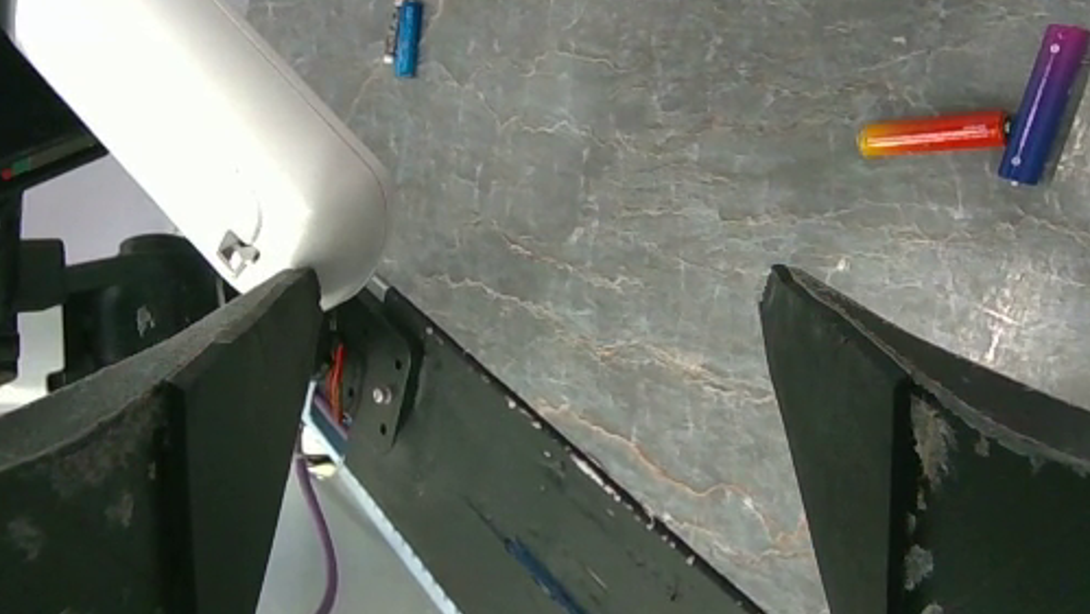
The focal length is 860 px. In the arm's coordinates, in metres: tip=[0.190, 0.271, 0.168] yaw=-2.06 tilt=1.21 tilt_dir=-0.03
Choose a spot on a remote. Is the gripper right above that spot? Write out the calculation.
Remote: pixel (119, 29)
Going straight down, the gripper lands at: (944, 279)
Gap right in the picture ≈ -0.041 m
Gap up in the picture ≈ 0.046 m
Picture right, in the arm's axes = (cos(yaw), sin(yaw)) = (cos(-2.06), sin(-2.06)) = (-0.470, -0.883)
Picture up, in the arm's axes = (-sin(yaw), cos(yaw)) = (0.883, -0.470)
Move = gap right × picture right + gap up × picture up = -0.041 × (-0.470, -0.883) + 0.046 × (0.883, -0.470) = (0.060, 0.015) m
Goal = tip + move = (0.190, 0.271) + (0.060, 0.015) = (0.250, 0.286) m
Distance to move = √(0.060² + 0.015²) = 0.062 m
Lined up (within 0.02 m)? 0.062 ≥ 0.02, so no
